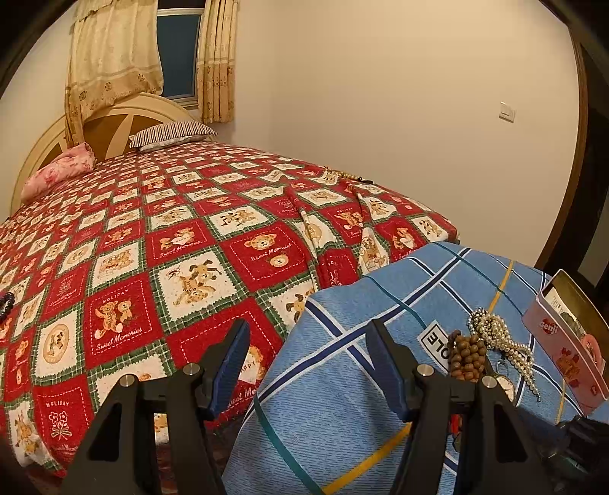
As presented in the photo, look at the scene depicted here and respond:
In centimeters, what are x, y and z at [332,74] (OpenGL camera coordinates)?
(18.5, 136.0, -128.2)

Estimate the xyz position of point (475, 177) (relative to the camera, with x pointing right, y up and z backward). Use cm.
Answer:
(91.5, 46.4, -97.4)

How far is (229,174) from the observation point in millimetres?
593

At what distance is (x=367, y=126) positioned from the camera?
1.313m

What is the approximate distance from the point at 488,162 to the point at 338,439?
4.505 feet

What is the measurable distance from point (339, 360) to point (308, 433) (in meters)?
0.055

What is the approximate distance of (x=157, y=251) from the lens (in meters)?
0.256

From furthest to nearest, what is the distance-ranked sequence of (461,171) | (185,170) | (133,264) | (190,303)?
(461,171) → (185,170) → (133,264) → (190,303)

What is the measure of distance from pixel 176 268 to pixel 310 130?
5.847ft

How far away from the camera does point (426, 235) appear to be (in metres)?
0.371

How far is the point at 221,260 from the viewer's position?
255 millimetres

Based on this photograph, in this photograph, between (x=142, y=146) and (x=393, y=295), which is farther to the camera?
(x=142, y=146)

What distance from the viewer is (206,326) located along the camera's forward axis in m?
0.190

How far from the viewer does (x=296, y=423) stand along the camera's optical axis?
118 mm

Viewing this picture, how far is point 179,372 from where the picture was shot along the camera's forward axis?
0.231 ft

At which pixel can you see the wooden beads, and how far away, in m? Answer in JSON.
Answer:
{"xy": [466, 356], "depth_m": 0.143}

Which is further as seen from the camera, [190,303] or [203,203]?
[203,203]

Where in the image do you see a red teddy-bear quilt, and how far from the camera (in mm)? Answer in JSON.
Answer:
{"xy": [171, 248], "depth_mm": 263}

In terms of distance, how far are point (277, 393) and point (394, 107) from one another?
1532mm
